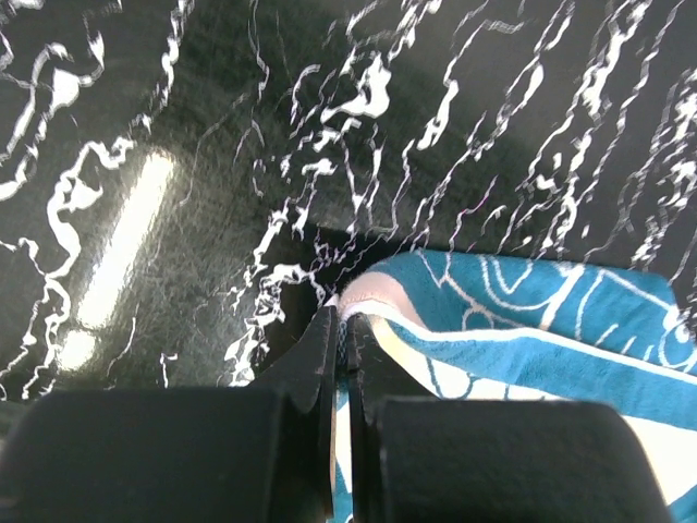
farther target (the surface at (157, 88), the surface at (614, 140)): surface at (614, 140)
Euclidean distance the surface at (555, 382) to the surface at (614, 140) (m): 0.209
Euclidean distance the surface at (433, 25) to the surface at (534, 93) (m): 0.095
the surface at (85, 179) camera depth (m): 0.256
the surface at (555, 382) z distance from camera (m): 0.348
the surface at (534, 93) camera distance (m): 0.324
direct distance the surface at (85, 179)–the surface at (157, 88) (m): 0.070
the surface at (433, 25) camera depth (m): 0.293
